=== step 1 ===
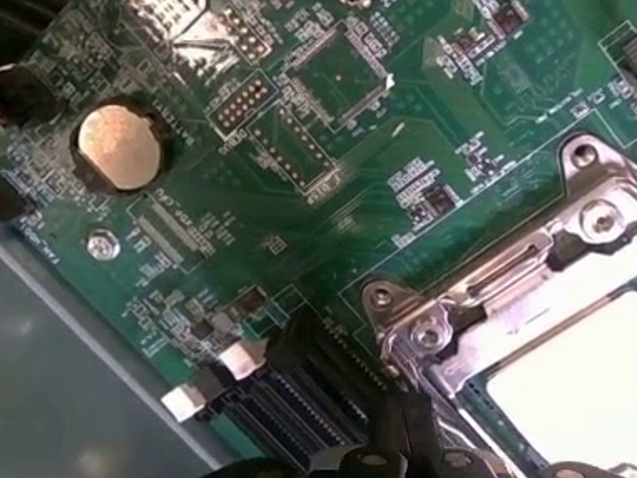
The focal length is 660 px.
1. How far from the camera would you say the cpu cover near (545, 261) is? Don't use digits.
One hundred forty-two millimetres.
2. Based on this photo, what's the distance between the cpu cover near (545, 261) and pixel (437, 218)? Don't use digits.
Twenty-five millimetres.
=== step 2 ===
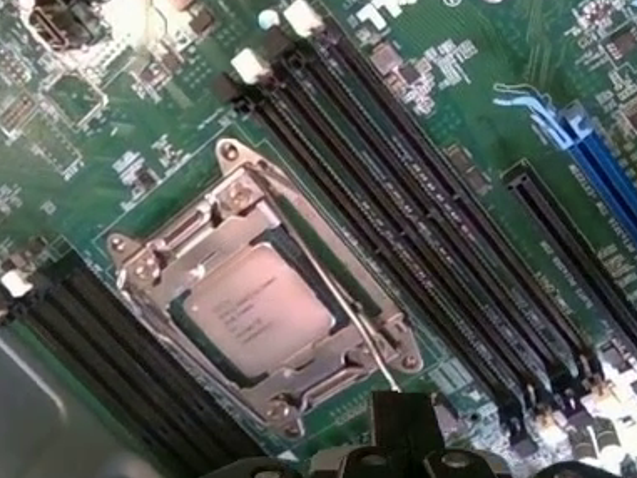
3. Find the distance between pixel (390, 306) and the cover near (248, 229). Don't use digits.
Fifty-four millimetres.
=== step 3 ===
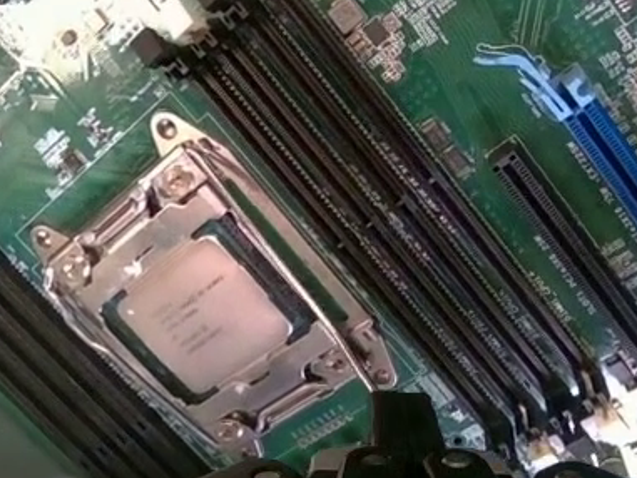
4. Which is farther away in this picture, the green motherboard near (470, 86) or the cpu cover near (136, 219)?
The cpu cover.
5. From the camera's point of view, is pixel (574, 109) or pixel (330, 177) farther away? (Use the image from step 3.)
Pixel (330, 177).
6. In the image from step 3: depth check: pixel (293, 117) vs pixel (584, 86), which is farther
Pixel (293, 117).
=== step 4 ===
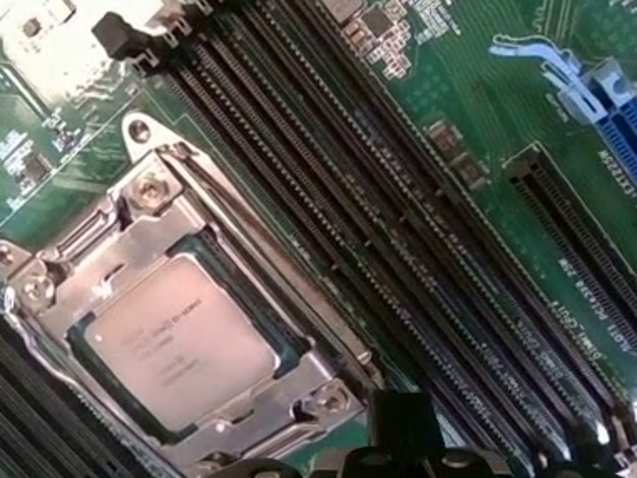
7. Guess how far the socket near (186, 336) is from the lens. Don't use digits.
One hundred sixty-seven millimetres.
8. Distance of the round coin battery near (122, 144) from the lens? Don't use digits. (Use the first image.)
One hundred forty-nine millimetres.
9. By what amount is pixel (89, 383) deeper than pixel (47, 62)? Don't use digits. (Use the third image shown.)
Thirty-six millimetres.
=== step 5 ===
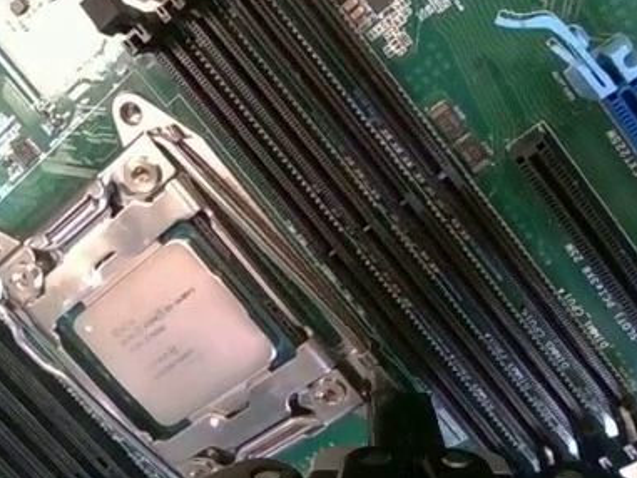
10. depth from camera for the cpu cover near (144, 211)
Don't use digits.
One hundred fifty-three millimetres.
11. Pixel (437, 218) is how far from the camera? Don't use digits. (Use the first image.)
One hundred forty-eight millimetres.
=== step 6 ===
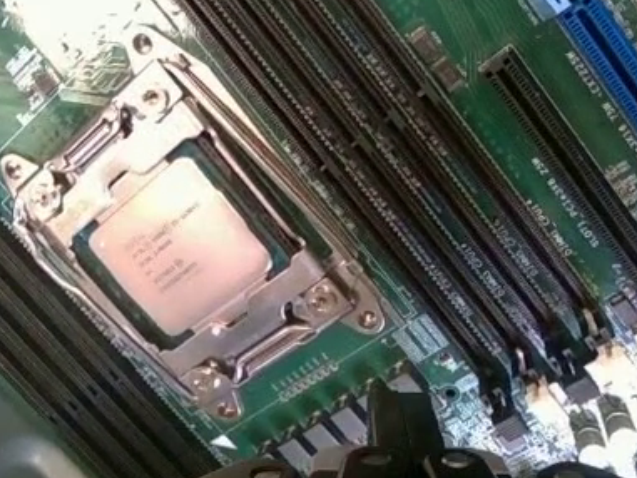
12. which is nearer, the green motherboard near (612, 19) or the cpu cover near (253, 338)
The green motherboard.
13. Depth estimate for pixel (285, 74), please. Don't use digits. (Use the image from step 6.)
One hundred sixty-two millimetres.
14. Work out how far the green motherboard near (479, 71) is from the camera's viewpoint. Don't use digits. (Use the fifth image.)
One hundred thirty-four millimetres.
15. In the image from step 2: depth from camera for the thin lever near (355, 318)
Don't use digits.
Two hundred nineteen millimetres.
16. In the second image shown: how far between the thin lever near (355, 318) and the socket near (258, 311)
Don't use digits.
Thirty-three millimetres.
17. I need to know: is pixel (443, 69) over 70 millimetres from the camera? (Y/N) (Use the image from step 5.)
Y.
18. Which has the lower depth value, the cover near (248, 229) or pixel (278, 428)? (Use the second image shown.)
The cover near (248, 229).
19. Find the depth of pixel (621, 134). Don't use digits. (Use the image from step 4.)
One hundred twenty-four millimetres.
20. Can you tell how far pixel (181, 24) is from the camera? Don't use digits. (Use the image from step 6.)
One hundred sixty-six millimetres.
